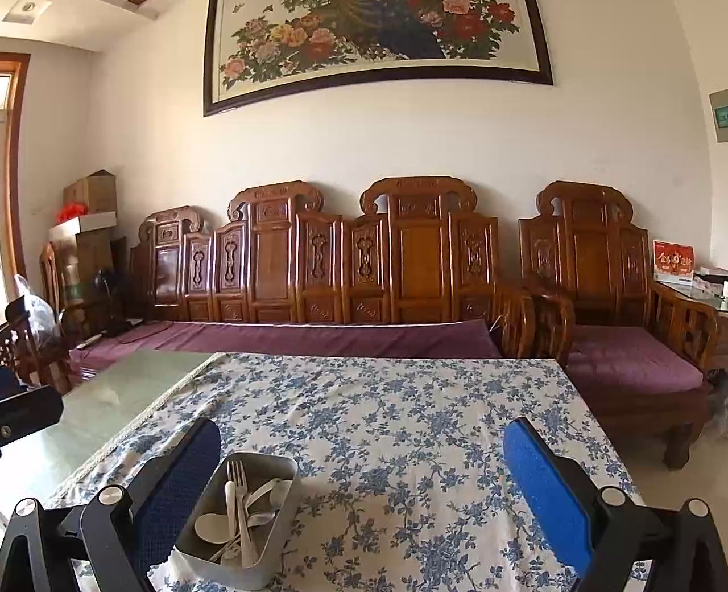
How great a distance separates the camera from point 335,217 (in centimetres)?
160.8

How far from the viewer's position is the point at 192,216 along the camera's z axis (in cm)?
176.3

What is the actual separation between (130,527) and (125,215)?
2465 millimetres

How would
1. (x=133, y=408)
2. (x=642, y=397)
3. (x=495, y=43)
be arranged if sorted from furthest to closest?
(x=495, y=43) > (x=642, y=397) > (x=133, y=408)

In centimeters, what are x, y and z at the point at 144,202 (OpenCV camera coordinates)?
(-137.5, -62.0, 184.8)

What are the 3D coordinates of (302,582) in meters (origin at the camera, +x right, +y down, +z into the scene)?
(-0.073, 0.334, 0.305)

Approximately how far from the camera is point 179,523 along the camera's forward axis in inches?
2.78

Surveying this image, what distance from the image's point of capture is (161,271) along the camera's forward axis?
1.84 m

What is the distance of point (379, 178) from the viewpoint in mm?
1579

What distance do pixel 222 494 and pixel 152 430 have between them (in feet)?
0.99

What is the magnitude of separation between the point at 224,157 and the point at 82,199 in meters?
1.06

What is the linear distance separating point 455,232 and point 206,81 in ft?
5.30

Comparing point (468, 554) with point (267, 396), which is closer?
point (468, 554)

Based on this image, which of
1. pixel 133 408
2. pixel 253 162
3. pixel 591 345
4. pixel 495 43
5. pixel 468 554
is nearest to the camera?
pixel 468 554

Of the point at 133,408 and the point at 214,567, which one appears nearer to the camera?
the point at 214,567

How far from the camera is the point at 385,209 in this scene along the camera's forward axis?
1.57 m

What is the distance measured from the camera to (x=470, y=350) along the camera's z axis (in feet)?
3.89

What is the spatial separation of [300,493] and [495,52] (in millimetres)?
1838

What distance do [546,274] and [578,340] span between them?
37.5 cm

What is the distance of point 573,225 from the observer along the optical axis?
1373 mm

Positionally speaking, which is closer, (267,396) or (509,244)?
(267,396)

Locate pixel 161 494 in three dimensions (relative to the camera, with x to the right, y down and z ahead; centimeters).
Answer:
(-5.1, 4.9, 6.6)

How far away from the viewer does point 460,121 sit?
56.62 inches
